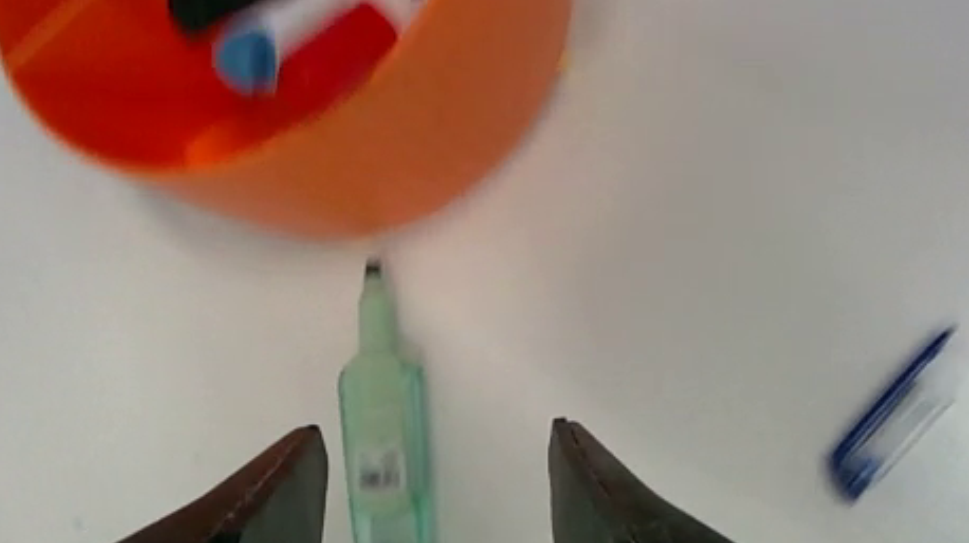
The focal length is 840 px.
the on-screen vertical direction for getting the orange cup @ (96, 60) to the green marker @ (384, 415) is down
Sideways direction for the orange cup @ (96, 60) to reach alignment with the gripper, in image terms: right.
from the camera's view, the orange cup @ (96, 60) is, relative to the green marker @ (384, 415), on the left.
